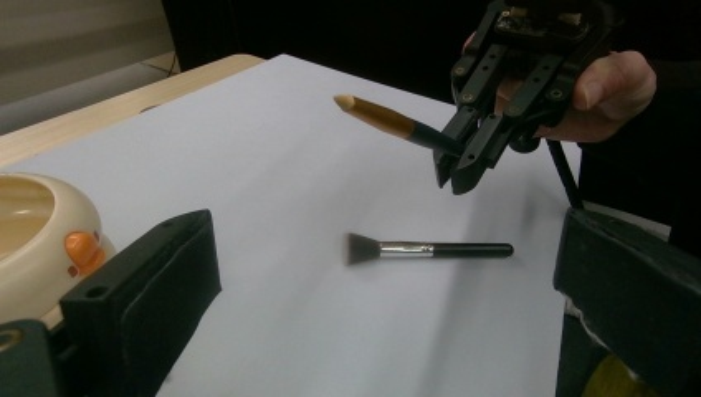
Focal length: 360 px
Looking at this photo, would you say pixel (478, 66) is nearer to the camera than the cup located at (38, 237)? no
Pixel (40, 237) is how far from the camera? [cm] Close to 16.1 cm.
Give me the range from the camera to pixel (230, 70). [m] 0.613 m or so.
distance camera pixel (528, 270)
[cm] Somewhere near 30.5 cm.
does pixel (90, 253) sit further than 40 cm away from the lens no
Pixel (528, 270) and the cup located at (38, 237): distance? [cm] 32.9 cm
